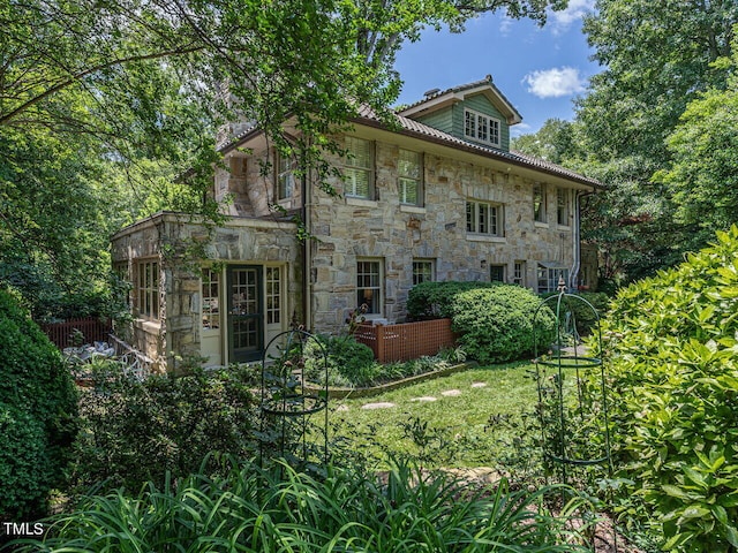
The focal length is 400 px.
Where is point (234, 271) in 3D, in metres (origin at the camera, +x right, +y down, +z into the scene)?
(-2.82, -0.11, 8.48)

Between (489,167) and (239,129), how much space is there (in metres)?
9.10

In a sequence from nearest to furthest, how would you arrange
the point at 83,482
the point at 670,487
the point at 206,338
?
the point at 670,487 < the point at 83,482 < the point at 206,338

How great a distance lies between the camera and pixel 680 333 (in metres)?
2.52

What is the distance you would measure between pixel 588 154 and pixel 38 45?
21.0 m

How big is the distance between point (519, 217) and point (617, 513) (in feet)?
38.8

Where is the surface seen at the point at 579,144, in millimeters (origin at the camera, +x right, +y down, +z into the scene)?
(10687, -6705, 20531)

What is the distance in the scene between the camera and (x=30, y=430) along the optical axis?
2.48m

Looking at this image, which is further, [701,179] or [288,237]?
[701,179]

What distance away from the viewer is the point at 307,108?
3623 millimetres

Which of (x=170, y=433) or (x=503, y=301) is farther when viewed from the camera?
(x=503, y=301)

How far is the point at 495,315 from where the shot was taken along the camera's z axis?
359 inches

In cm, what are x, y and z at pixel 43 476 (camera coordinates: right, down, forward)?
(-200, 123, 248)

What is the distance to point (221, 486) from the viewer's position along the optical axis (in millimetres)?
2264

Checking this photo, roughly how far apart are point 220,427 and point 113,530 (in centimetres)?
122

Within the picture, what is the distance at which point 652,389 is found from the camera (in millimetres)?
2287

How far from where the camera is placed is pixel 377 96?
4000mm

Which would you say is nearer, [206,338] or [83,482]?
[83,482]

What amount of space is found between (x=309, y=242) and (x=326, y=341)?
2231mm

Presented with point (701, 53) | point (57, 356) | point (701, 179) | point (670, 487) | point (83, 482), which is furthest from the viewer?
point (701, 53)

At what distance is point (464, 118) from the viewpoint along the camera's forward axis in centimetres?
1234

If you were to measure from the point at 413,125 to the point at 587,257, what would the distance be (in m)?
11.1

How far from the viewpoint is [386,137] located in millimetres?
9648
